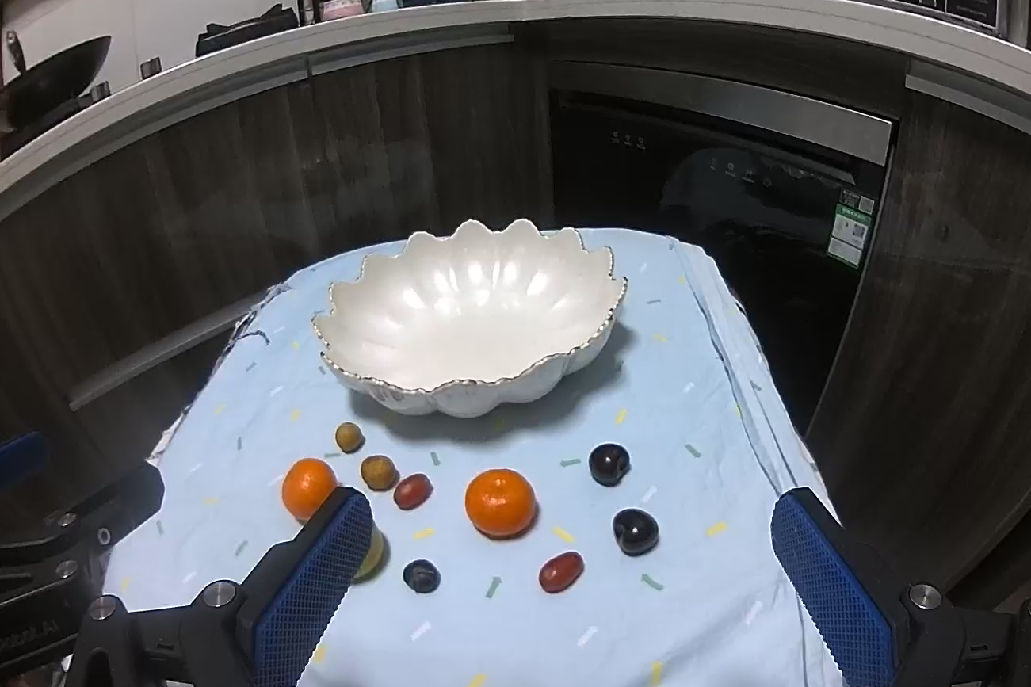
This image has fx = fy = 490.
In reality, the mandarin at (501,505) is 4.5 centimeters wide.
As for the white scalloped bowl at (470,322) and the mandarin at (501,505), the farther away is the white scalloped bowl.
